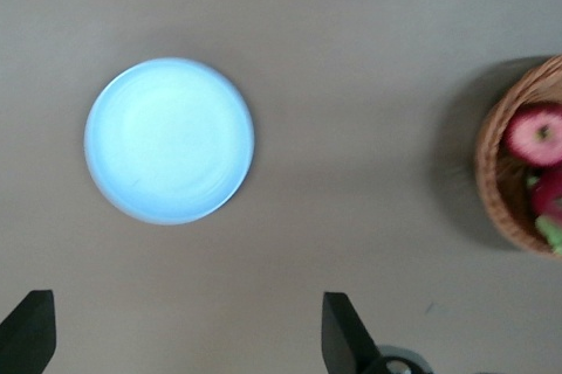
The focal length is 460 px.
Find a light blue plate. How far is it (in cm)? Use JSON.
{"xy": [170, 136], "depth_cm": 56.3}
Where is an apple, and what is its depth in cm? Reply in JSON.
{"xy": [545, 131], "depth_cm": 48.1}
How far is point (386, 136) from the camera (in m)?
0.568
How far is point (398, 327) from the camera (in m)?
0.612
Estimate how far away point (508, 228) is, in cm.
52.1
